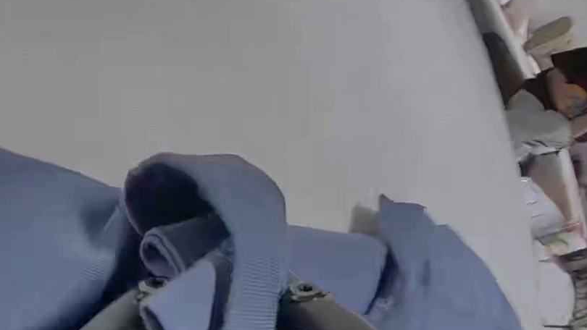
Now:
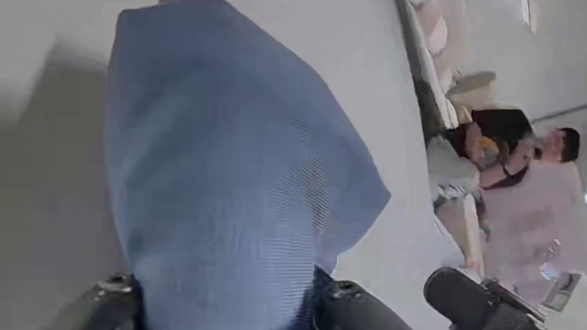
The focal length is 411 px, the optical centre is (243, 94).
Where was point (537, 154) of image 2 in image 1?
out of view
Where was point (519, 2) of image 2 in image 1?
out of view
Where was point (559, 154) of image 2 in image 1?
out of view
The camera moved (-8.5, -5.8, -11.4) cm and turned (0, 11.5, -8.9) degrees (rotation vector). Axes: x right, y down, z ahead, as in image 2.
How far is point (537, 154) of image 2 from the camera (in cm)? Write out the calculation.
In image 1: out of view, so can't triangulate
Depth by eye ≈ 161.4 cm
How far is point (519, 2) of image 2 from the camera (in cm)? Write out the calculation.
In image 1: out of view, so can't triangulate
Depth by eye ≈ 341.4 cm
